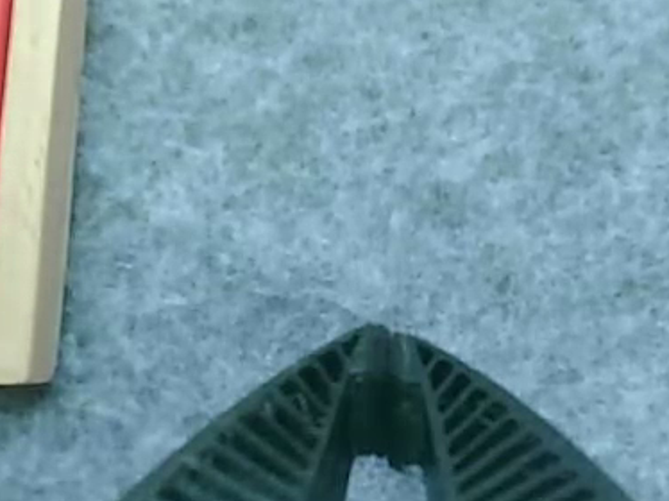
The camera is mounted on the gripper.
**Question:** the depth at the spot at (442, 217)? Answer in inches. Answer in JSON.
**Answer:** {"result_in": 5.6}

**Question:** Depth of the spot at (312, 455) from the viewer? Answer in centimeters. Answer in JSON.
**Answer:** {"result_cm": 10.0}

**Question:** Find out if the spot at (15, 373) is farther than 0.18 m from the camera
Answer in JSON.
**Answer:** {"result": false}

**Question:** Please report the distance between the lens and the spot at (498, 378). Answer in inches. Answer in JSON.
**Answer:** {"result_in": 5.4}

